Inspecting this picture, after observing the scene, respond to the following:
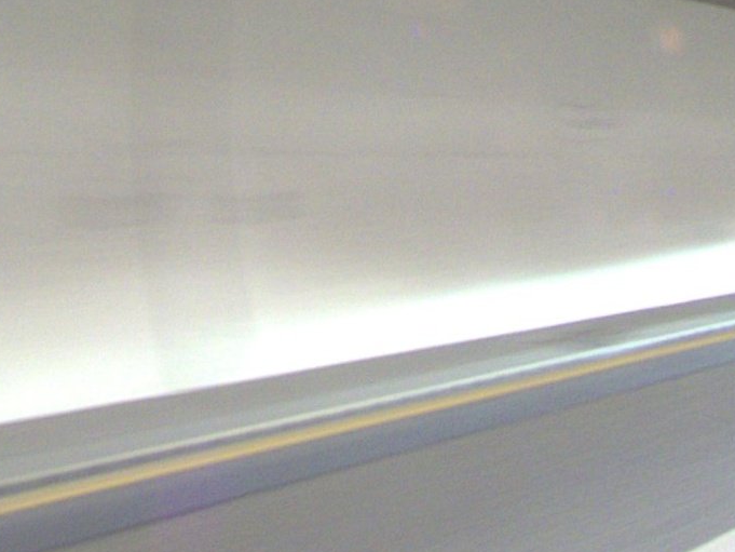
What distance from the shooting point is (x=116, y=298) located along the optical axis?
6163 millimetres

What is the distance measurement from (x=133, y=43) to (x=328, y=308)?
7.29 feet

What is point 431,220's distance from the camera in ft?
27.7

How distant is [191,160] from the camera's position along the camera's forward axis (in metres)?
6.70

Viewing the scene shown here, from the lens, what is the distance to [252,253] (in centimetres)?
699

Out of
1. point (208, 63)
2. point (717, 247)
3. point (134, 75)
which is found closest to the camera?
point (134, 75)

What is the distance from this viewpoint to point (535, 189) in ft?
31.4

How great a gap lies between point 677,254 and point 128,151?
663 centimetres

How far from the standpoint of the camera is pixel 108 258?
20.3 feet

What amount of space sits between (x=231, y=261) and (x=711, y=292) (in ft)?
20.6

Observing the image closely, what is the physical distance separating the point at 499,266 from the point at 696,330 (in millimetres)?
1822

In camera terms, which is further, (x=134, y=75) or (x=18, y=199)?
(x=134, y=75)

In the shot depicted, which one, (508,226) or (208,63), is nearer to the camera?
(208,63)

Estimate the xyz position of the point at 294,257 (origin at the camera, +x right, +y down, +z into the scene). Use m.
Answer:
(-0.51, -0.12, 7.26)

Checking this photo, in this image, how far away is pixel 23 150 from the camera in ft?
19.0

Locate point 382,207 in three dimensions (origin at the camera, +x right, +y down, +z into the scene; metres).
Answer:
(0.09, -0.49, 8.03)

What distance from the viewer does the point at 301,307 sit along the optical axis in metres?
7.23

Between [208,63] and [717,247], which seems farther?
[717,247]

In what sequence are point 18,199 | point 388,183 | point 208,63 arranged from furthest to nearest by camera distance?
1. point 388,183
2. point 208,63
3. point 18,199

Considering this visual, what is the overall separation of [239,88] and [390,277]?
6.02 ft

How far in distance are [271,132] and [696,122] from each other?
6168mm

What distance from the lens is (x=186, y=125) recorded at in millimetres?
6671

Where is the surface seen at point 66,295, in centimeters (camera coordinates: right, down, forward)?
(-169, 11, 591)
